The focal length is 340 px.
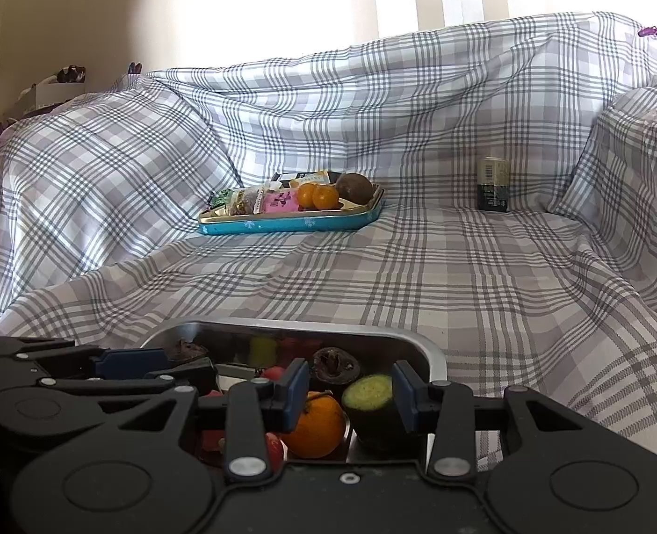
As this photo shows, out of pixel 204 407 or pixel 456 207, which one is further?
pixel 456 207

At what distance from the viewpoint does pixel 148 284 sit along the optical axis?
415 millimetres

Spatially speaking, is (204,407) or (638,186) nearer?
(204,407)

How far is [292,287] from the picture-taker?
36.9cm

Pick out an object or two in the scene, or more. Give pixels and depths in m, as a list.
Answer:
- cut cucumber (371, 405): 0.187 m

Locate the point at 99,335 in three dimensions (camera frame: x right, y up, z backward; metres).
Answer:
(-0.237, -0.067, -0.300)

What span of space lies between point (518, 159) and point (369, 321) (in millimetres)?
447

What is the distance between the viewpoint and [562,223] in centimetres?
45.3

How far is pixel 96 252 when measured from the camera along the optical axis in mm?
465

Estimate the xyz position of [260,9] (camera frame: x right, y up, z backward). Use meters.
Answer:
(-0.162, 0.573, -0.615)

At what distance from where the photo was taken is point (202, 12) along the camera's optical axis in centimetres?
64.3

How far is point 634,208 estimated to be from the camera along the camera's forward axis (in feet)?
0.997

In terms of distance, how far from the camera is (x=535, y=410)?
7.2 cm

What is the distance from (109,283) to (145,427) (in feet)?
1.245

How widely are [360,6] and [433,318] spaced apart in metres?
0.638

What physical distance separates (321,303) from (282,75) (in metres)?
0.513

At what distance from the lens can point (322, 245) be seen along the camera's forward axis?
471 millimetres

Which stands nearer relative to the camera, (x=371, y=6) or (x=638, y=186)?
(x=638, y=186)
